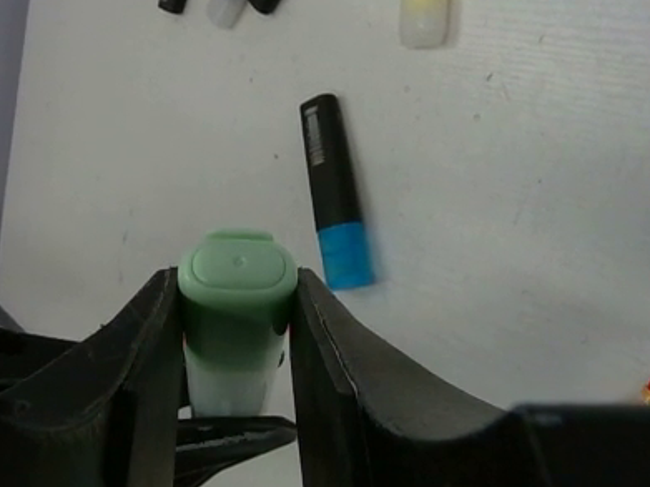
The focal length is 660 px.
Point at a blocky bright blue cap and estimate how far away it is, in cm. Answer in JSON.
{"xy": [341, 243], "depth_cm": 33.5}
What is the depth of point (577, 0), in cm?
26.4
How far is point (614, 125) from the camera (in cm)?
25.2
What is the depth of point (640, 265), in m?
0.243
